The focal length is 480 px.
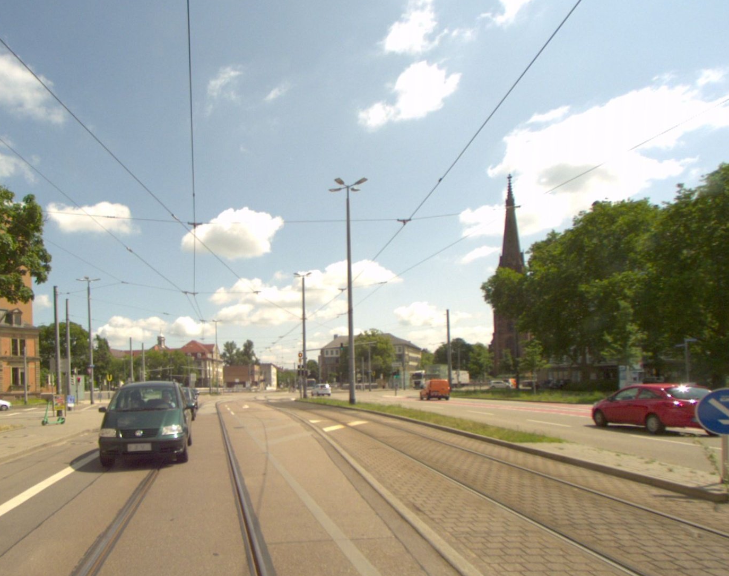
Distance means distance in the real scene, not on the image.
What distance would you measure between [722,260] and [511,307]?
78.0 feet

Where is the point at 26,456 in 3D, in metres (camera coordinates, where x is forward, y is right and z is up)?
(9.96, -8.42, -4.04)

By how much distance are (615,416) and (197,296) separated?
50.7 ft

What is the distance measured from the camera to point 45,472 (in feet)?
26.7

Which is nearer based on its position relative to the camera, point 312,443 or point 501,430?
point 312,443

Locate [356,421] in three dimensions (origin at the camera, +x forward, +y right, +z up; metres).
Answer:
(19.25, -0.40, -5.29)

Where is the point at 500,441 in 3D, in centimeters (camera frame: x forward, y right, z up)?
(1237, 314, -377)

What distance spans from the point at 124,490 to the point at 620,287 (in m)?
51.6

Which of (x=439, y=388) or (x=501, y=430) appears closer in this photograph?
(x=501, y=430)

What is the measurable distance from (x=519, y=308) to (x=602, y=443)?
54225 millimetres

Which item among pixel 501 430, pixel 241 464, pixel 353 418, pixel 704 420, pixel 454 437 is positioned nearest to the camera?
pixel 704 420

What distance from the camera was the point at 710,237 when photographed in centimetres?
4821

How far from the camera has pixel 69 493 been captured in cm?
641

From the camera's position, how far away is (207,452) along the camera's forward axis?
10.9m

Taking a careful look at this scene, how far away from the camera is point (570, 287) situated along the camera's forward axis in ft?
184

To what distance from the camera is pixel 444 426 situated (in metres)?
16.4

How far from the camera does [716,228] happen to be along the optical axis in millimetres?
48385

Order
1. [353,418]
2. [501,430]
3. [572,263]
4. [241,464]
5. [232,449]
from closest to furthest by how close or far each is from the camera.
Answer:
[241,464] → [232,449] → [501,430] → [353,418] → [572,263]

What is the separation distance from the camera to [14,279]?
16.6 meters

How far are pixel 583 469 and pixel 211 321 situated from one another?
23.2 meters

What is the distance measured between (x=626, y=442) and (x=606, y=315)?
46217mm

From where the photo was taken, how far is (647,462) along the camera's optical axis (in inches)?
358

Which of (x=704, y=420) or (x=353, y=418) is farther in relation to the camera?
(x=353, y=418)
